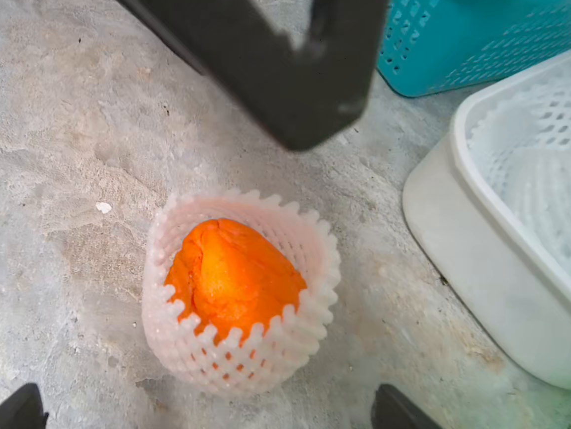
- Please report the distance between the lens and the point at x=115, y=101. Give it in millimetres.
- It's roughly 220 millimetres from the lens.
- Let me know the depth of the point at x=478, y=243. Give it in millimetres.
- Close to 207 millimetres.
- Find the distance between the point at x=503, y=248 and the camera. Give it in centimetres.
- Maybe 19.6 centimetres.
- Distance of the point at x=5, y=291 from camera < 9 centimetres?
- no
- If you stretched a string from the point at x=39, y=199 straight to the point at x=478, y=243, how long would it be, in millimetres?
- About 247 millimetres.
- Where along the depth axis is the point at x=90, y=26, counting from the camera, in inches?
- Roughly 9.6 inches from the viewpoint.
